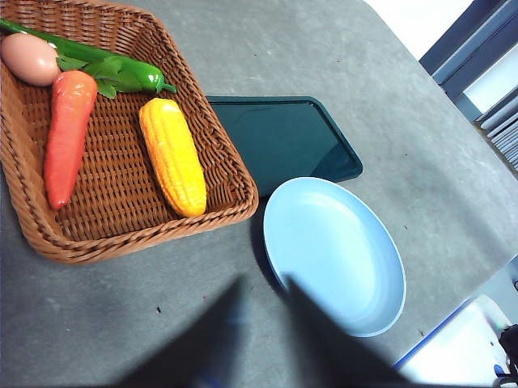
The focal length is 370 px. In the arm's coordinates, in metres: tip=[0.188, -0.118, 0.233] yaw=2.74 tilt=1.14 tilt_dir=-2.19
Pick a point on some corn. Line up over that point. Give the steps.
Corn: pixel (171, 156)
Spot straight below the gripper: below the image
Offset right in the image ≈ -0.028 m
Offset up in the image ≈ 0.200 m
Image right, in the arm's axes = (cos(yaw), sin(yaw)) = (cos(2.74), sin(2.74)) = (-0.920, 0.391)
Image up, in the arm's axes = (-sin(yaw), cos(yaw)) = (-0.391, -0.920)
Move = offset right × image right + offset up × image up = -0.028 × (-0.920, 0.391) + 0.200 × (-0.391, -0.920) = (-0.052, -0.195) m
Goal = tip + move = (0.188, -0.118) + (-0.052, -0.195) = (0.136, -0.313) m
Distance to move = √((-0.052)² + (-0.195)²) = 0.202 m
Already lined up (within 0.02 m)? 0.202 ≥ 0.02, so no
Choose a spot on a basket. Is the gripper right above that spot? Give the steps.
Basket: pixel (220, 145)
Spot straight below the gripper: below the image
Offset right in the image ≈ 0.015 m
Offset up in the image ≈ 0.235 m
Image right, in the arm's axes = (cos(yaw), sin(yaw)) = (cos(2.74), sin(2.74)) = (-0.920, 0.391)
Image up, in the arm's axes = (-sin(yaw), cos(yaw)) = (-0.391, -0.920)
Move = offset right × image right + offset up × image up = 0.015 × (-0.920, 0.391) + 0.235 × (-0.391, -0.920) = (-0.106, -0.210) m
Goal = tip + move = (0.188, -0.118) + (-0.106, -0.210) = (0.082, -0.328) m
Distance to move = √((-0.106)² + (-0.210)²) = 0.235 m
Lined up (within 0.02 m)? 0.235 ≥ 0.02, so no
